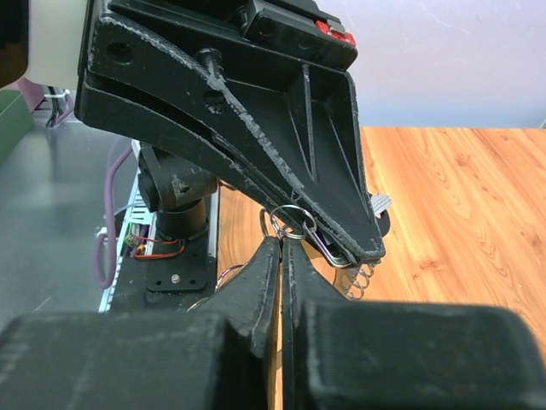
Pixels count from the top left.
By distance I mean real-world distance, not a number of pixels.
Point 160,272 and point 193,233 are 0.062m apart.
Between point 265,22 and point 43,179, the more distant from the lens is point 43,179.
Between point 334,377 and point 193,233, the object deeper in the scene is point 193,233.
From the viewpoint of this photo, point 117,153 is 0.607m away.
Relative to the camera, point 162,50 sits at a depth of 0.110m.
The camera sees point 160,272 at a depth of 0.449m.
